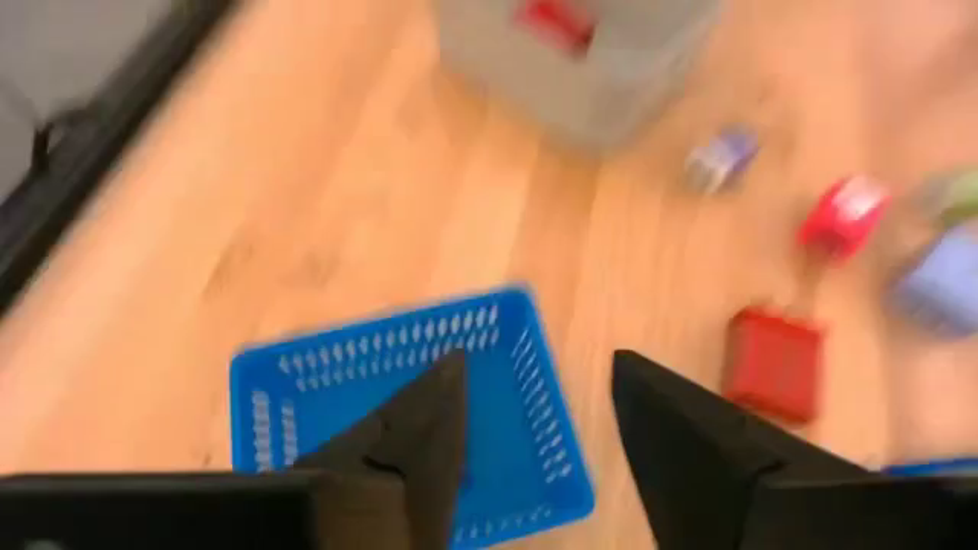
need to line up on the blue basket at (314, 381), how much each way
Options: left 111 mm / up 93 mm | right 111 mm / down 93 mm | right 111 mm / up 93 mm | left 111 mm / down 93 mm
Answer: left 111 mm / down 93 mm
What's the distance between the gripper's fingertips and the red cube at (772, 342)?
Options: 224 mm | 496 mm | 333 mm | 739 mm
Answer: 224 mm
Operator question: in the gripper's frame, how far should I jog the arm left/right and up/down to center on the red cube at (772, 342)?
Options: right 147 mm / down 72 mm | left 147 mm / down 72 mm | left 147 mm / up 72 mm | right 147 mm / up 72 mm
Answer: right 147 mm / down 72 mm
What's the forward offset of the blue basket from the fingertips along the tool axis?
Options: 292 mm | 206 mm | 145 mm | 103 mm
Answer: 145 mm
